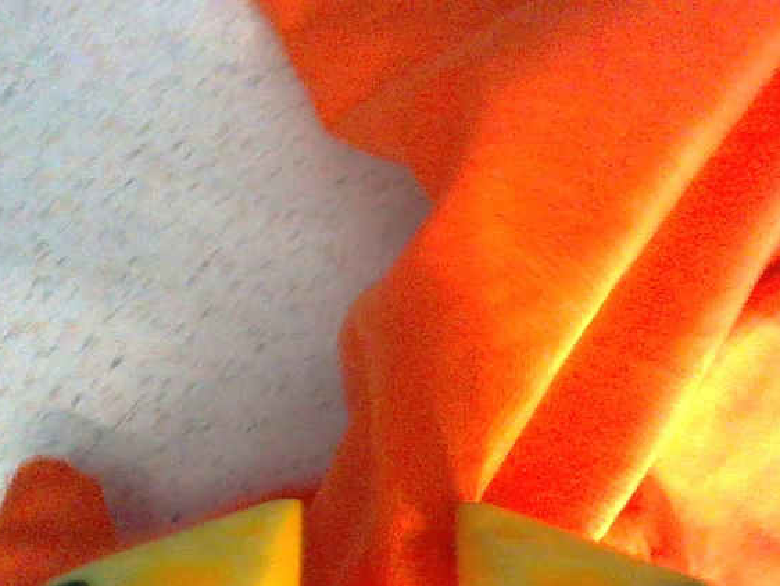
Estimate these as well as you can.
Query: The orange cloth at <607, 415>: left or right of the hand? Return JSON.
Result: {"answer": "right"}
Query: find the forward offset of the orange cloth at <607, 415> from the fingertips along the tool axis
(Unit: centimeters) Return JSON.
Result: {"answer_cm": 3.9}
